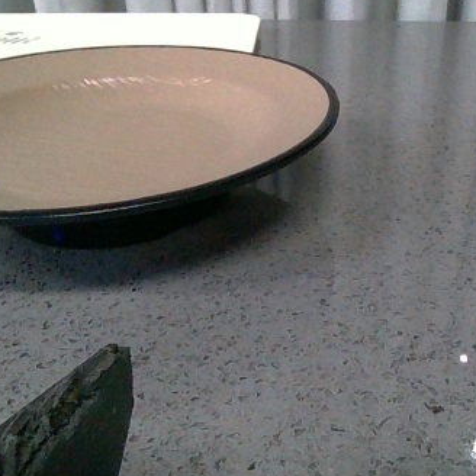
Operator: Tell me the along-axis distance from the gripper's tips to the plate at x=93, y=132.
A) 14.1 inches B) 21.8 inches C) 33.6 inches D) 9.1 inches
Robot: D)
Operator: How far is the plate at x=93, y=132 laterally from where the fingertips are?
A) 5.1 inches to the right B) 5.1 inches to the left
Robot: B)
